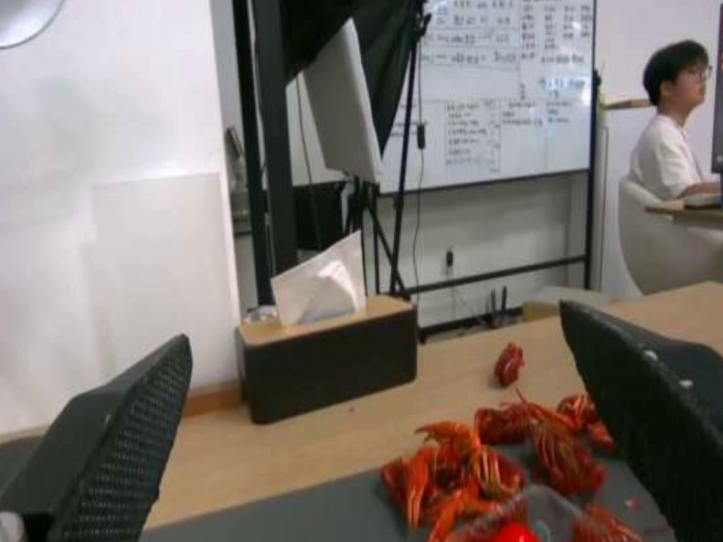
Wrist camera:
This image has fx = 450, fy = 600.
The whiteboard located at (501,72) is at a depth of 8.8 feet.
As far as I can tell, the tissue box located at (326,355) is 1.8 feet from the camera.
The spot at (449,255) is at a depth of 9.8 feet.
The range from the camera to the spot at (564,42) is 9.2 feet.
